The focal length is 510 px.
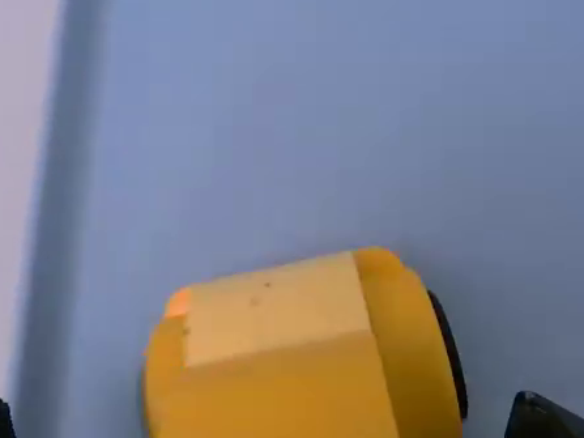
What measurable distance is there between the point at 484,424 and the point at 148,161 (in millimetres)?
106

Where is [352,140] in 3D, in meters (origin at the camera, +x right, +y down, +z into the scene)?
(0.015, -0.020, 0.135)

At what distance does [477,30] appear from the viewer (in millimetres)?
137

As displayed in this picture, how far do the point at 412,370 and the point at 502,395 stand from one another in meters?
0.04

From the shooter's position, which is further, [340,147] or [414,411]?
[340,147]

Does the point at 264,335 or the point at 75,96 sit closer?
the point at 264,335

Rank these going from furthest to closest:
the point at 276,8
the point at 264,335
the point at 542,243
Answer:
1. the point at 276,8
2. the point at 542,243
3. the point at 264,335

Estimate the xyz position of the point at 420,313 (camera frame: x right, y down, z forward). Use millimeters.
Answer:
(24, 18, 97)

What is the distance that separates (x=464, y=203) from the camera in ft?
0.42

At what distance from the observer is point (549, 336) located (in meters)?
0.12

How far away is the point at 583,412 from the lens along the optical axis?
0.379ft

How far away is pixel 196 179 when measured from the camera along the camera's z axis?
137 millimetres

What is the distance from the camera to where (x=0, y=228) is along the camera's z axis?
14.6 cm

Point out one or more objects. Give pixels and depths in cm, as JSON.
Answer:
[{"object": "yellow taxi", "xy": [280, 428], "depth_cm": 7.6}]

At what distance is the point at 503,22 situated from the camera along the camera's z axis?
13.7 centimetres

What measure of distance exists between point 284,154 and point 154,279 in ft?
0.15

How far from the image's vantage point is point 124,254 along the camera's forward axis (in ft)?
0.44

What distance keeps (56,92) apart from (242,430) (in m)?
0.12
